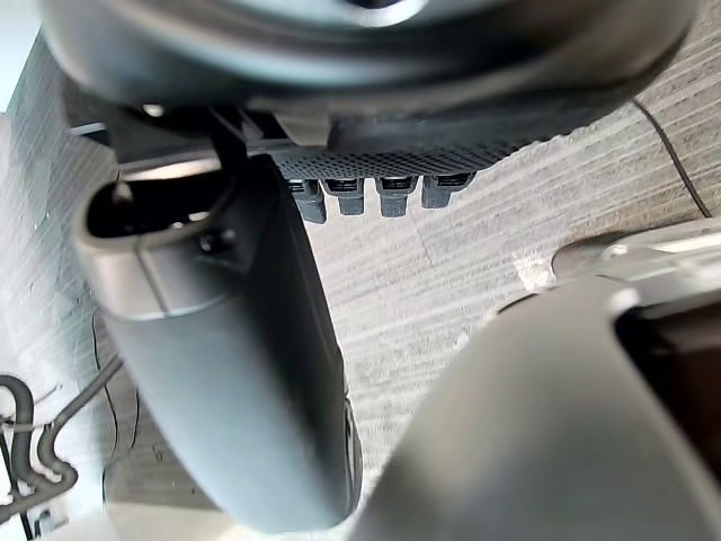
Give the depth of point (135, 265) relative to the camera.
Approximately 4.3 cm.
How far away does point (382, 175) sit from the point where this was shot?
Approximately 10.0 cm.
I'm wondering how far point (539, 455) is from point (628, 204).
Approximately 56.1 cm.
Between point (575, 375) and point (498, 454), what's the distance?
Approximately 2.3 cm.
Which one is more in the foreground, point (428, 502) or point (628, 204)?
Point (428, 502).
Please estimate how far point (135, 265) lies from point (382, 175).
Approximately 7.2 cm.
What depth does the camera see point (575, 375) at?
Approximately 7.0 cm.
